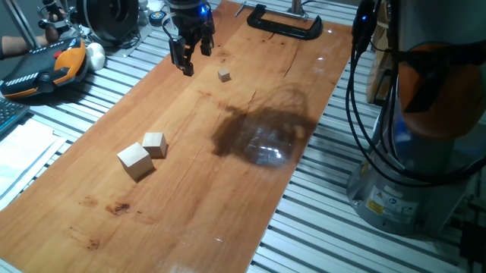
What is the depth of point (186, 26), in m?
0.730
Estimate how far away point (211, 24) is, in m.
0.821
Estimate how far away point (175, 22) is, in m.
0.738
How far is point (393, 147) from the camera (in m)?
0.678
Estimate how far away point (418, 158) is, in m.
0.656
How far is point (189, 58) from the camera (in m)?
0.780
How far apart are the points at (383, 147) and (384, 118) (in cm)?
6.7
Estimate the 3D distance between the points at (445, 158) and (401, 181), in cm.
8.9
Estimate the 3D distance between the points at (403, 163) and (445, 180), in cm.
8.8
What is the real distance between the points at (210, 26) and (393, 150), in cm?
49.0
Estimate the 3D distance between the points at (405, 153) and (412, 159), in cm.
1.6
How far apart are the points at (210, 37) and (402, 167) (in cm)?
51.2
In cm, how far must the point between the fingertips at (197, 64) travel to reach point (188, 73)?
5.1
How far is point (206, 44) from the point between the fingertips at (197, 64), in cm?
5.3
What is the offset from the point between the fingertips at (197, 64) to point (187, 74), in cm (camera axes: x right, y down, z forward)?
-1.9, 3.3, -4.1
